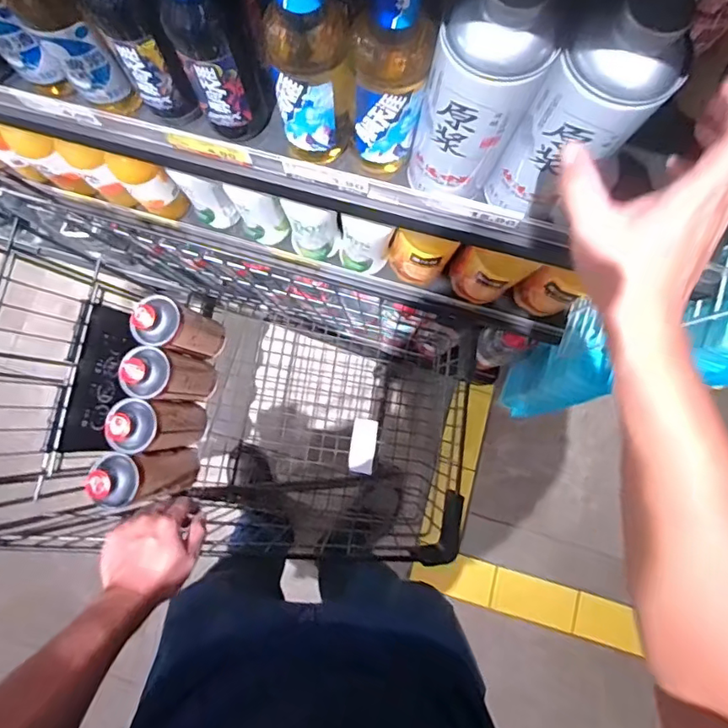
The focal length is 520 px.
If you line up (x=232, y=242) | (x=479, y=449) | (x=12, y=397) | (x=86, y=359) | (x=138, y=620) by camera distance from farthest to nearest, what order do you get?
(x=479, y=449) → (x=232, y=242) → (x=86, y=359) → (x=12, y=397) → (x=138, y=620)

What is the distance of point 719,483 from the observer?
1.064 feet

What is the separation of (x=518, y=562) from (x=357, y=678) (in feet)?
2.875

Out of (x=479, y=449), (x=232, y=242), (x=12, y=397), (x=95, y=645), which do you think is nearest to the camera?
(x=95, y=645)

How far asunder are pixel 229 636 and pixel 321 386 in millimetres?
851

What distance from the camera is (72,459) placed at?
0.749 m

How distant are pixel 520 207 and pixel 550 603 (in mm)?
1058

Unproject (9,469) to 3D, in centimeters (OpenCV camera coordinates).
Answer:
(-45.6, 12.9, 66.1)

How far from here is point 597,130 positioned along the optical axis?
350 millimetres

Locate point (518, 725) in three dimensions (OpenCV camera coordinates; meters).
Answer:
(0.295, 0.686, 1.144)

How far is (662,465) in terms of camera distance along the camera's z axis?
33.6 cm

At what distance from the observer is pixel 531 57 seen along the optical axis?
321 millimetres

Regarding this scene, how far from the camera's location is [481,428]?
133.0cm

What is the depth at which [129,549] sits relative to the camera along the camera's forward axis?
0.586 metres

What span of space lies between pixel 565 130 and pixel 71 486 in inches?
30.50

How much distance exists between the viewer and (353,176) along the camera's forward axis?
1.653ft

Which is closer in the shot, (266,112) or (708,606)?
(708,606)

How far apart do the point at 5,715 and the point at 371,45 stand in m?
0.562

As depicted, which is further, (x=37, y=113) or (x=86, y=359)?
(x=86, y=359)

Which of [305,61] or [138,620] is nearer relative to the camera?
[305,61]

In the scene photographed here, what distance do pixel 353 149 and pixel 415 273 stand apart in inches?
13.32

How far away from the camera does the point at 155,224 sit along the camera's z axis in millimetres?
859

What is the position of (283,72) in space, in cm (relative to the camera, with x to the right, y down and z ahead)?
(-6.5, -23.6, 38.2)
